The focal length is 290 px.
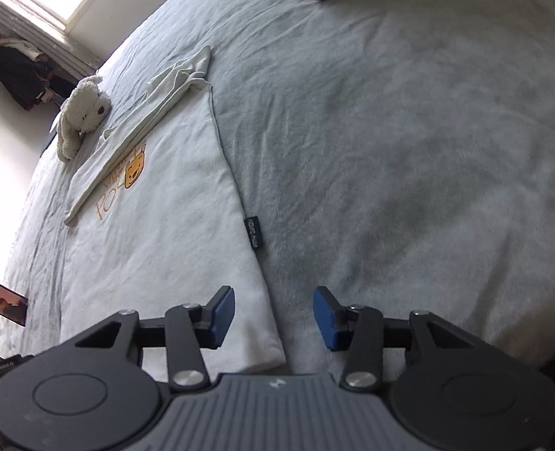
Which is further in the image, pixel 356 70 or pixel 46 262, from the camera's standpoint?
pixel 46 262

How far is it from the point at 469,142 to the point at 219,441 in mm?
175

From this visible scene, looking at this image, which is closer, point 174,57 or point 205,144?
point 205,144

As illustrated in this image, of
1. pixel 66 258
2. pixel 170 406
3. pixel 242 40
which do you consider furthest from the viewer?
pixel 66 258

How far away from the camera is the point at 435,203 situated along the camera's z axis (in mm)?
139

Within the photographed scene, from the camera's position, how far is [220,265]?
0.198 meters

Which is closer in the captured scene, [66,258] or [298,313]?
[298,313]

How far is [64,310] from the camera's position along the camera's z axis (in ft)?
1.104

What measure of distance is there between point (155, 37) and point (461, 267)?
3.163 feet

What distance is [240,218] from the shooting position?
0.204 meters

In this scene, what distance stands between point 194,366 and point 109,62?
157.8 centimetres

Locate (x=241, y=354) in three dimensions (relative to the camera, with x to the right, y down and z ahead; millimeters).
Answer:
(-21, 76, 162)

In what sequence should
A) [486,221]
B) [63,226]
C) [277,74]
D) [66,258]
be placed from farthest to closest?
1. [63,226]
2. [66,258]
3. [277,74]
4. [486,221]

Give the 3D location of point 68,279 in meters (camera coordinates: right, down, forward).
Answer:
(-0.317, 0.083, 0.360)

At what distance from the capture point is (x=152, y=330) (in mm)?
86

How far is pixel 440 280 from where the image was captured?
12.3 cm

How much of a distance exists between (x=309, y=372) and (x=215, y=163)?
177 mm

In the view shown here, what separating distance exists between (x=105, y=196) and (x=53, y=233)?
0.283 m

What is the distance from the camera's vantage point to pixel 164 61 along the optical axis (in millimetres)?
506

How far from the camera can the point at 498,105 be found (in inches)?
5.13

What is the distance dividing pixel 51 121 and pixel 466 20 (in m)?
3.032

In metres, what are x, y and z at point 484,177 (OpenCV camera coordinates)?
(0.109, -0.025, 0.126)

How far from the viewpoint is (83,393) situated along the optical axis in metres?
0.044
